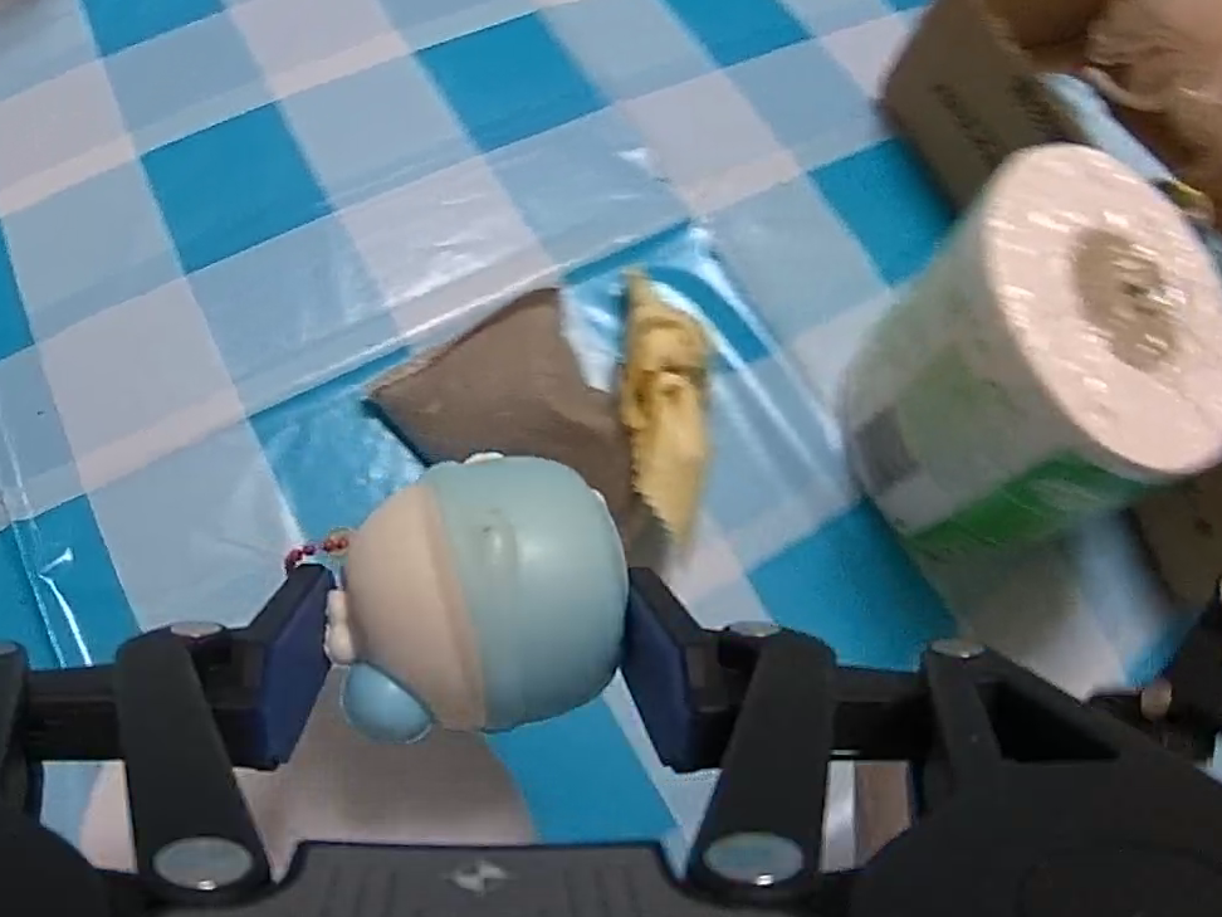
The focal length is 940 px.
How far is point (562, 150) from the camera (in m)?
0.339
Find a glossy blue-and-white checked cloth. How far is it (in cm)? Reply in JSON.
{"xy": [264, 49], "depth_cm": 35.0}
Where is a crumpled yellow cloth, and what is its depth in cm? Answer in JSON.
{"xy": [666, 401], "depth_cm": 26.3}
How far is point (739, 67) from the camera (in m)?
0.365
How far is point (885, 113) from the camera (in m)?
0.363
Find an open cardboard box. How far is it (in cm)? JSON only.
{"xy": [981, 87], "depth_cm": 30.0}
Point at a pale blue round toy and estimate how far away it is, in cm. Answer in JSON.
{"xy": [490, 603], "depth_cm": 13.3}
